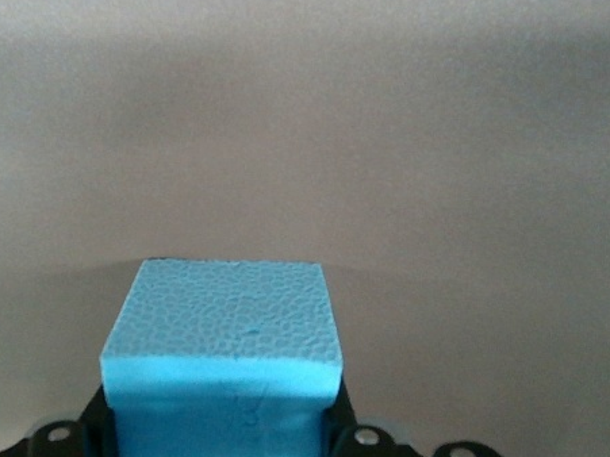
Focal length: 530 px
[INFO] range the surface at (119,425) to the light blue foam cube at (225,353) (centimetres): 3
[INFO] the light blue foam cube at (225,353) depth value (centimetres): 13
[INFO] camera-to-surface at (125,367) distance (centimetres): 12
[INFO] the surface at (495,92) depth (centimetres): 16
